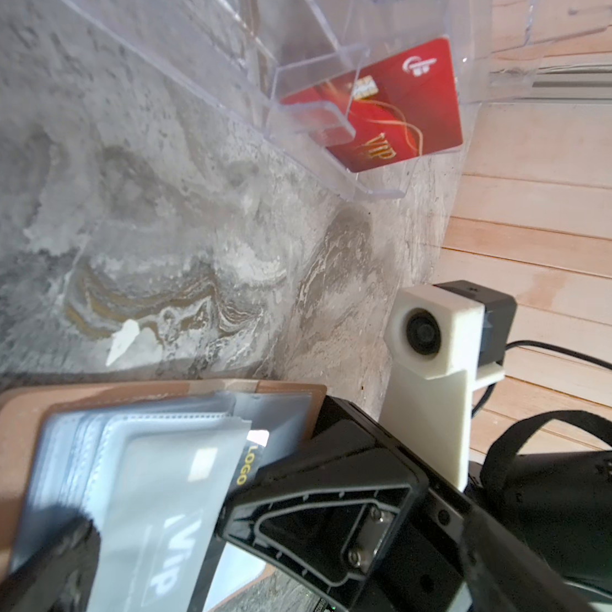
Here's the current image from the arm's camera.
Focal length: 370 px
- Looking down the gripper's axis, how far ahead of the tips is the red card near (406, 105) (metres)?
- 0.093 metres along the approach axis.
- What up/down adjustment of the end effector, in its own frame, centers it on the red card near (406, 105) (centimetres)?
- It's 9.3 centimetres up in the gripper's frame.
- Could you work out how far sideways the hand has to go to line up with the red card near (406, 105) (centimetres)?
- My estimate is 5.0 centimetres right.
